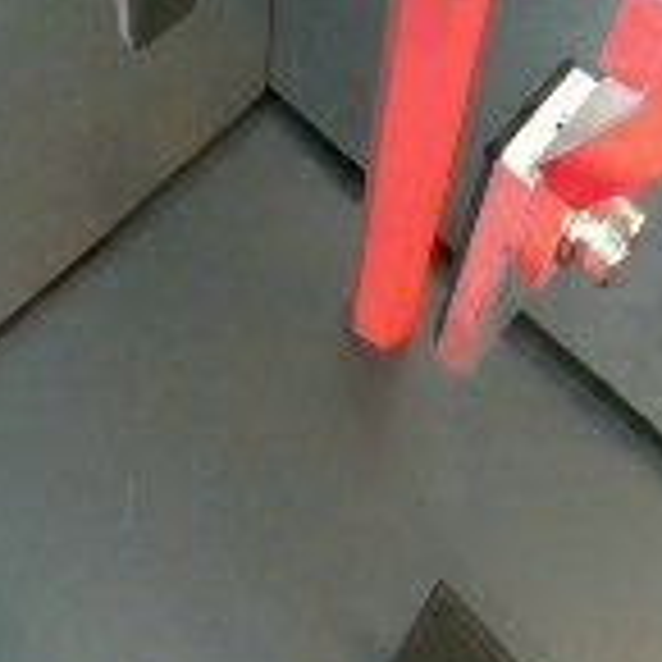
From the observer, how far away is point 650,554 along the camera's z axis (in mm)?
312

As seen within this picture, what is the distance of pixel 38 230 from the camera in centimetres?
33.0

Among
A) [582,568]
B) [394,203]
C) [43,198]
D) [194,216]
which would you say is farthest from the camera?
[194,216]

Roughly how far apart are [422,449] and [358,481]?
3.1 centimetres

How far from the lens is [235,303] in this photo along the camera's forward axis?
1.145ft

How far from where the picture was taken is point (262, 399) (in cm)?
32.7

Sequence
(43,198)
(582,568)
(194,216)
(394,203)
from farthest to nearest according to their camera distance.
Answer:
(194,216)
(43,198)
(582,568)
(394,203)

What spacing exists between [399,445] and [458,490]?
29mm

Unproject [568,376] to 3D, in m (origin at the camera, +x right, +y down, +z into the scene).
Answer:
(0.109, 0.016, 0.347)

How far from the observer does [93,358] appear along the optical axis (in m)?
0.328

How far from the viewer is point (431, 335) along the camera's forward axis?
35.1 centimetres

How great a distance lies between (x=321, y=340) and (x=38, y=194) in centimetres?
14.6

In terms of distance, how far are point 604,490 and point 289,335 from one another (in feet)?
0.483

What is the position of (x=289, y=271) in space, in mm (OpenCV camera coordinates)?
(-21, -23, 360)

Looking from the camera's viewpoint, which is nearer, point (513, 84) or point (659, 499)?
point (659, 499)

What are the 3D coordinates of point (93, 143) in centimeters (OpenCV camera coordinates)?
(-11.8, -7.0, 34.5)

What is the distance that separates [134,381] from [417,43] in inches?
6.78

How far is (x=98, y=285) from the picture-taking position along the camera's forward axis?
1.134ft

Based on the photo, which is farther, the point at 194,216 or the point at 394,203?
the point at 194,216

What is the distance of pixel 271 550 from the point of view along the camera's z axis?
297 mm

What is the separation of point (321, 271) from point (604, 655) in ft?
0.574

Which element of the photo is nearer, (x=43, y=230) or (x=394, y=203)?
(x=394, y=203)

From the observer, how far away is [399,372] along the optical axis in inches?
13.40
